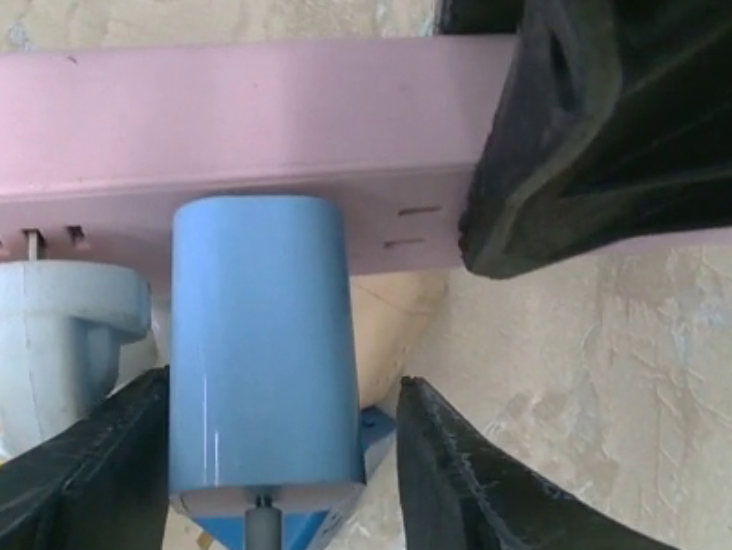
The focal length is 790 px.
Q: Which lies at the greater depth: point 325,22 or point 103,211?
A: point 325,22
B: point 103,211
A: A
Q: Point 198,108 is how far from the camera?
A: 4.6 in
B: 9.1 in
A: A
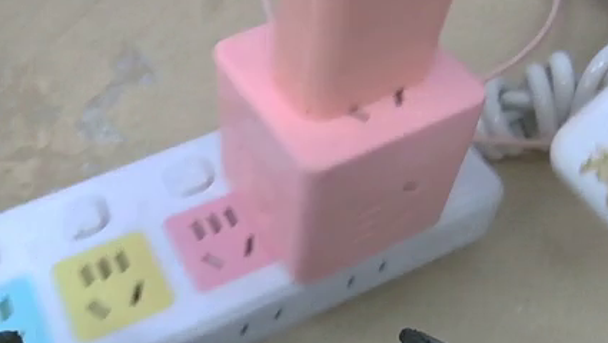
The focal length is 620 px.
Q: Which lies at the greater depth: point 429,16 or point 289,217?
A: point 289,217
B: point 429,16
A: A
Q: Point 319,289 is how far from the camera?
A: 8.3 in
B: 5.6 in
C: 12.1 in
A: A
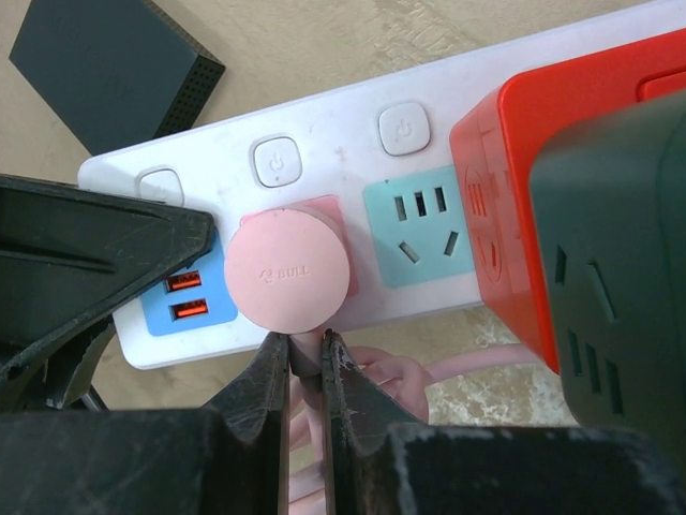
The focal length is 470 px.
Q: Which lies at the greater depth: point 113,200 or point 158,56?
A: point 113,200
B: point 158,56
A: B
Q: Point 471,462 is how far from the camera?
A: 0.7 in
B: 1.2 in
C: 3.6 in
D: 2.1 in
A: B
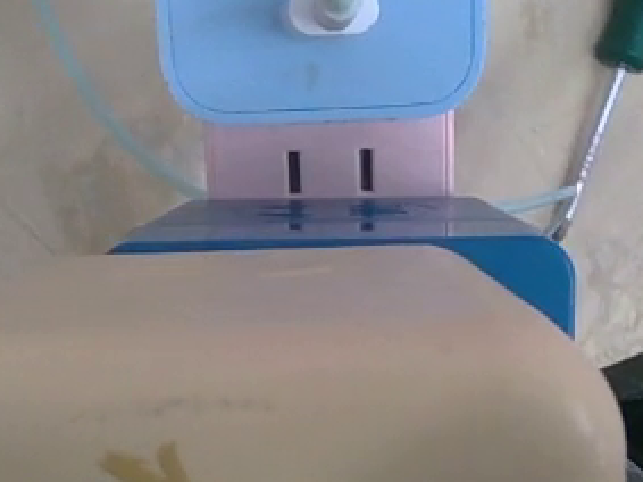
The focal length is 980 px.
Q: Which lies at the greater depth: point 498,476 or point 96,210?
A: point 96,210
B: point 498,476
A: A
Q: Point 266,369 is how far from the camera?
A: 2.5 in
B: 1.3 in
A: A
